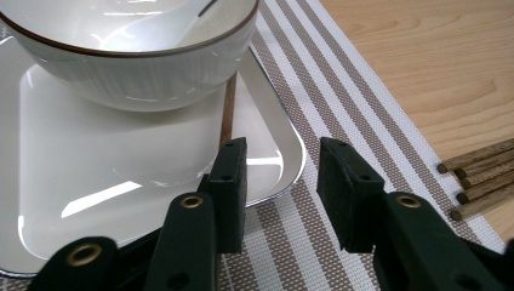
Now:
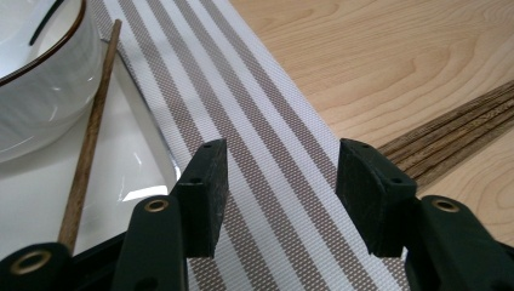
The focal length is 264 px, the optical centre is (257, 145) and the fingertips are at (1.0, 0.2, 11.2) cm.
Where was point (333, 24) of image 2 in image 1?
[417, 38]
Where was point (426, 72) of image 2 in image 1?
[506, 93]
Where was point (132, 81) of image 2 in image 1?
[258, 64]
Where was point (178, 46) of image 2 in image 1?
[280, 38]
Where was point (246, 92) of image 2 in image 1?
[343, 87]
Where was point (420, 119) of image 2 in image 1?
[502, 135]
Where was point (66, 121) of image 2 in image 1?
[214, 87]
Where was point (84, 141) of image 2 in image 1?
[226, 103]
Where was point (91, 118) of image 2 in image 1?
[229, 86]
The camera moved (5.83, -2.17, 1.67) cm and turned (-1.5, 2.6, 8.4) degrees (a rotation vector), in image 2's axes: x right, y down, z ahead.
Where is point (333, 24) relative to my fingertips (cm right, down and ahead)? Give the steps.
Match in image 1: (417, 38)
Lens distortion: small
With the camera's turn undone = (417, 38) rotated by (1.5, -2.6, -8.4) degrees = (385, 11)
Shift in x = 385 - 333 = 52 px
Pixels from centre = 385 - 257 = 128 px
Depth = (focal length * move right - pixels from centre * move ahead) / shift = (264 * 5.83 - 128 * 1.67) / 52 = (1539.12 - 213.76) / 52 = 1325.36 / 52 = 25.5 cm
Right of the camera = (x - centre x) * depth / focal length = (333 - 257) * 25.5 / 264 = 7.3 cm
Down from the camera = (y - centre y) * depth / focal length = (24 - 145) * 25.5 / 264 = -11.7 cm
From the fingertips = (right, down, depth) - fingertips = (7.3, -11.7, 25.5) - (1.0, 0.2, 11.2) = (6.3, -11.9, 14.3) cm
If I closed now, would that point be between the fingertips? no
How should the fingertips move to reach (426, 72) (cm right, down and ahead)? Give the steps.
Match in image 1: (506, 93)
Lens distortion: small
With the camera's turn undone = (506, 93) rotated by (1.5, -2.6, -8.4) degrees = (476, 54)
Shift in x = 476 - 426 = 50 px
Pixels from centre = 476 - 257 = 219 px
Depth = (focal length * move right - pixels from centre * move ahead) / shift = (264 * 5.83 - 219 * 1.67) / 50 = (1539.12 - 365.73) / 50 = 1173.39 / 50 = 23.5 cm
Right of the camera ~ 15.3 cm
Down from the camera ~ -6.6 cm
From the fingertips = (right, down, depth) - fingertips = (15.3, -6.6, 23.5) - (1.0, 0.2, 11.2) = (14.3, -6.8, 12.3) cm
If I closed now, would that point be between the fingertips? no
